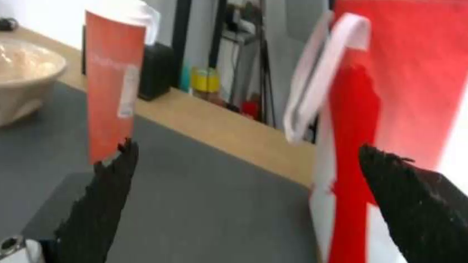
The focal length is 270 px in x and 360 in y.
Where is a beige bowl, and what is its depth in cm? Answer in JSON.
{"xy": [18, 68], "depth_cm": 49.4}
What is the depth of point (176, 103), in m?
0.670
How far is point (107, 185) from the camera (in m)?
0.098
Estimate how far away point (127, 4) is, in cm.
34.2
